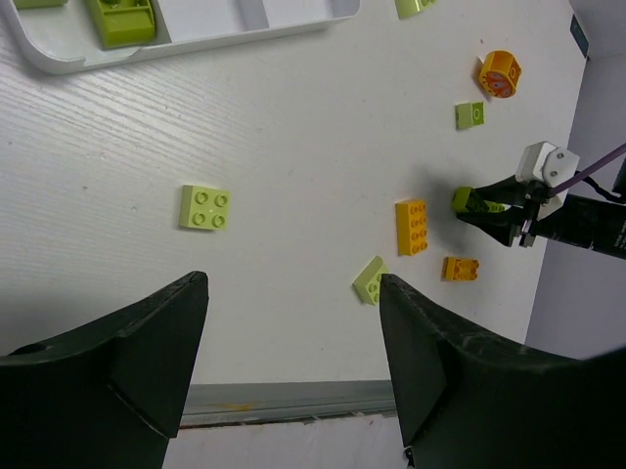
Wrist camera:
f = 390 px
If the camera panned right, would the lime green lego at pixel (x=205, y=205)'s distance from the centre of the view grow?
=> yes
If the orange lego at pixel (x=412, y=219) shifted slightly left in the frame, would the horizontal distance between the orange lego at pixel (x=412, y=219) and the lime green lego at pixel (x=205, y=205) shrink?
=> yes
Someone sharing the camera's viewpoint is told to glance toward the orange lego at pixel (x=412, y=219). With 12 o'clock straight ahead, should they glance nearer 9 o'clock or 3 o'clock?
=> 3 o'clock
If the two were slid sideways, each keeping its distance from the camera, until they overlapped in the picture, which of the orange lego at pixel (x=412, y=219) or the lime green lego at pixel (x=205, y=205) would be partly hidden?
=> the orange lego
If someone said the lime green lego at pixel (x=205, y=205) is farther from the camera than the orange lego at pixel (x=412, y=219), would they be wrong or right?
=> wrong
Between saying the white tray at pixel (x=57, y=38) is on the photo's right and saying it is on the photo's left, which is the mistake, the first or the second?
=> the first
